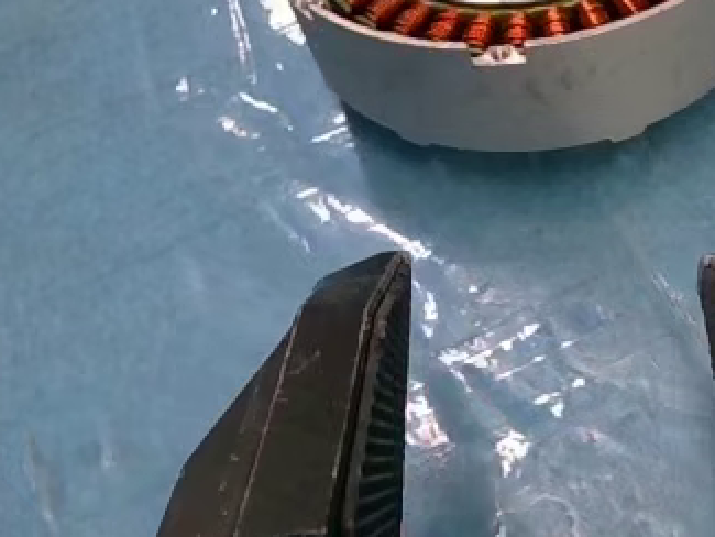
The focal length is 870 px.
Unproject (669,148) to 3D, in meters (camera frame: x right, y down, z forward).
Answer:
(0.053, -0.020, 0.143)

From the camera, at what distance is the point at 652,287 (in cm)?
13.2

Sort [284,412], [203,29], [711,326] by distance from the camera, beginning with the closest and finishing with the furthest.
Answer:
[284,412]
[711,326]
[203,29]

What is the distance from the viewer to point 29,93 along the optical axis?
197 millimetres

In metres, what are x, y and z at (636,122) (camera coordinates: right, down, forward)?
(0.044, -0.023, 0.131)

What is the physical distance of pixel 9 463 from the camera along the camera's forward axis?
14.9 cm

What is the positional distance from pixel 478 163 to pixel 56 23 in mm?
113

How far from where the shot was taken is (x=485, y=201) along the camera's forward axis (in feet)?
0.487

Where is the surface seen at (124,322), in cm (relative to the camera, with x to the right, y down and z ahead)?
(-4.0, 0.9, 15.7)

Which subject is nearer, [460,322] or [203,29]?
[460,322]

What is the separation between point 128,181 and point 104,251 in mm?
16

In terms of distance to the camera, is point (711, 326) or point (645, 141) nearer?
point (711, 326)

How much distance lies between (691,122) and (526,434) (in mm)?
62

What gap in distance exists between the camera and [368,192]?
0.514ft

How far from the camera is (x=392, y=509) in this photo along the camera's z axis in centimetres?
8.1

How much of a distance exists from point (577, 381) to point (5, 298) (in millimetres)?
105

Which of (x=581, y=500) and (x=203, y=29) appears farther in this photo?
(x=203, y=29)

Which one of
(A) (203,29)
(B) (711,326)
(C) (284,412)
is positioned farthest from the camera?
(A) (203,29)

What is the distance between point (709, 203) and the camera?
0.136m

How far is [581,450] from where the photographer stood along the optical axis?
123mm

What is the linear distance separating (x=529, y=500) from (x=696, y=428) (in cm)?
2.5

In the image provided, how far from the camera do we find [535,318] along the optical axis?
0.442 feet

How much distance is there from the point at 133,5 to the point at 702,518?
16.2 centimetres
